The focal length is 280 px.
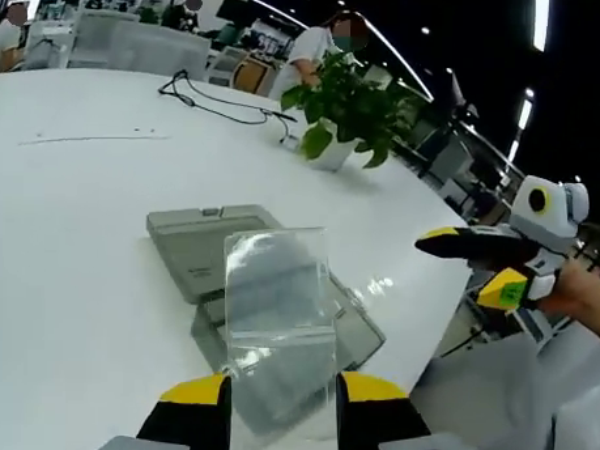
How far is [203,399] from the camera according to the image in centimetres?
7.5

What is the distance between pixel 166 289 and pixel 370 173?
93.3 cm

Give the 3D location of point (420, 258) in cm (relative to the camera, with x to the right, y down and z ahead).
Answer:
(29.9, 7.6, 63.5)

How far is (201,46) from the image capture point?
3.182 ft

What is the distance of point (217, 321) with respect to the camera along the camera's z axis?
0.766ft

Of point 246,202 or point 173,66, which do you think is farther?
point 173,66

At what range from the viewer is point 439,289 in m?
0.559

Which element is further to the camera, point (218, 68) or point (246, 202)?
point (218, 68)

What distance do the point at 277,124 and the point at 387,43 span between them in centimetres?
499.8

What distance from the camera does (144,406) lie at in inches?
5.66

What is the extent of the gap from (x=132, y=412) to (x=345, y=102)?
703mm

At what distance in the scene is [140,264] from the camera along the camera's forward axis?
0.788 ft

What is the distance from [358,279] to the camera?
0.417 metres

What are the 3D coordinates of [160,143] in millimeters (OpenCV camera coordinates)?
(-253, -157, 447)

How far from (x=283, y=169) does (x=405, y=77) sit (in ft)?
18.008

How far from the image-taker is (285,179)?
568mm

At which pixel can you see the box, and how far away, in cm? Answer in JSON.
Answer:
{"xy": [199, 234], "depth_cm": 28.1}

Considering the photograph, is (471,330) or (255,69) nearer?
(471,330)
